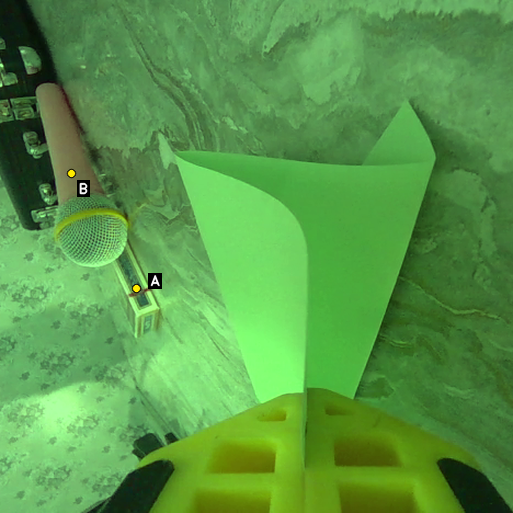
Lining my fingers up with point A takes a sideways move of 13.4cm to the left.
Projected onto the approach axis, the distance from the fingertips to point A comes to 23.4cm.
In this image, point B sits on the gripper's left.
